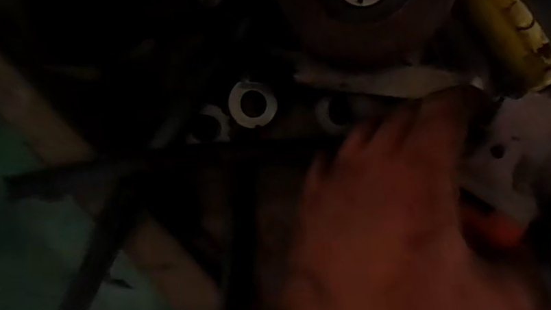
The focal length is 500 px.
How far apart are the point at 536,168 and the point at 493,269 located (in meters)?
0.068

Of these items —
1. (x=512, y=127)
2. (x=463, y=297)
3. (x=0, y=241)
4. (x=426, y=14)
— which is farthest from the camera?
(x=0, y=241)

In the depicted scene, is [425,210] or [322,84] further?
[322,84]

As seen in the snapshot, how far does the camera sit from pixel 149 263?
27.0cm

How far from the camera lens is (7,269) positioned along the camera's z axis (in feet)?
3.561

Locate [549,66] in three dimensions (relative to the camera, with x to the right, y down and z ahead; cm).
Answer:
(15.3, -5.0, 28.0)

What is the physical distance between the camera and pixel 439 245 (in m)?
0.180

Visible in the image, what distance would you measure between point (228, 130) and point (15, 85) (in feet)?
0.368

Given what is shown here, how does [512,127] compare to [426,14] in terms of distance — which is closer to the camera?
[512,127]

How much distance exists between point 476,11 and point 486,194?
115 mm

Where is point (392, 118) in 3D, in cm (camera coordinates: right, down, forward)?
(5.2, -1.7, 22.5)

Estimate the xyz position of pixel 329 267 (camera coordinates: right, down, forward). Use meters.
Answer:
(0.021, 0.043, 0.192)

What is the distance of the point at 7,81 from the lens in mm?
260

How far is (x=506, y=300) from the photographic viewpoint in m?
0.183

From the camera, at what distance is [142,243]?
270 millimetres

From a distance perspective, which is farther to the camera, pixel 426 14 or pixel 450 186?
pixel 426 14

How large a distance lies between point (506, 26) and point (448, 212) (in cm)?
14.4

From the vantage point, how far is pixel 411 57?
28.9cm

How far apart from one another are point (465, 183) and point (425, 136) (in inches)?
1.56

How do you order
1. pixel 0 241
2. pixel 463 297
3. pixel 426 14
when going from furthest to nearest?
pixel 0 241 → pixel 426 14 → pixel 463 297

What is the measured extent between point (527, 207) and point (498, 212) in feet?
0.045

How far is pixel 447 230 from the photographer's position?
0.600 feet

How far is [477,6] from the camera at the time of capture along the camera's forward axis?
0.913 feet
